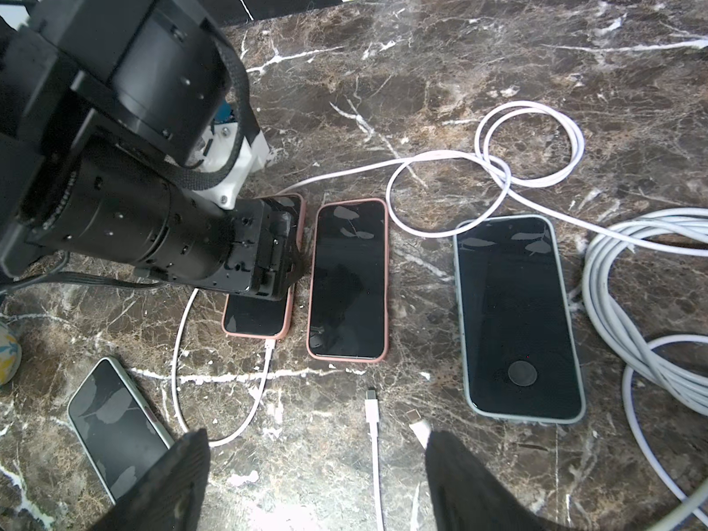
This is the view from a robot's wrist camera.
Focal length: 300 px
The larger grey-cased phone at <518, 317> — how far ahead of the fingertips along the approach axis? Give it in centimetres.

13.2 cm

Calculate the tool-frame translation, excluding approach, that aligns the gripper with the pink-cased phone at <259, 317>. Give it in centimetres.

5.6 cm left, then 8.6 cm down

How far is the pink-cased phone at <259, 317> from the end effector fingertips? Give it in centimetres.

21.5 cm

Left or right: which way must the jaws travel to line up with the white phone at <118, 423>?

left

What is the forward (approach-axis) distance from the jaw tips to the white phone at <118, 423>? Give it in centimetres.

14.9 cm

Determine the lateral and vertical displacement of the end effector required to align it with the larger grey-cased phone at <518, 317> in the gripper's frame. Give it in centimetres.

15.9 cm right, then 4.5 cm down

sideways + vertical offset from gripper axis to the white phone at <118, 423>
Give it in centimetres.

20.5 cm left, then 18.4 cm down

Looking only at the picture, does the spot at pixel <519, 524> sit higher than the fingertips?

no

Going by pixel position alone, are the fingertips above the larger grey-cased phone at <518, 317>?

no

